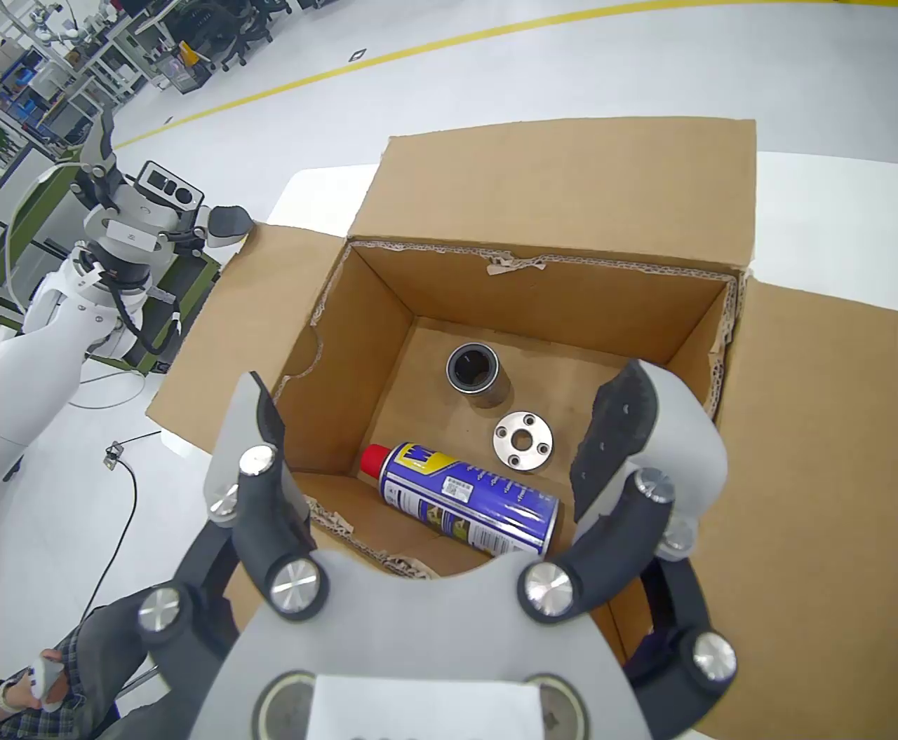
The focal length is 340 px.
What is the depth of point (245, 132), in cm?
225.7
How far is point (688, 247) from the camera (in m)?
0.20
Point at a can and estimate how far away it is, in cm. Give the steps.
Position in the image: (485, 509)
Opposite edges: (443, 533), (469, 464)
Size in the image = sqrt((469 - 443)^2 + (533 - 464)^2) = 74 px
True size: about 6.3 cm
Distance from the camera = focal length * true size / size in the image = 340 * 6.3 / 74 = 28.9 cm
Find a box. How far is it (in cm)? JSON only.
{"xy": [578, 247], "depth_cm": 22.3}
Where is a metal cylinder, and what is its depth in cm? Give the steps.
Position in the image: (475, 371)
Opposite edges: (454, 387), (500, 365)
Size in the image = sqrt((500 - 454)^2 + (387 - 365)^2) = 51 px
True size: about 4.8 cm
Distance from the camera = focal length * true size / size in the image = 340 * 4.8 / 51 = 32.0 cm
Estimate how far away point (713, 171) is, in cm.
20.4
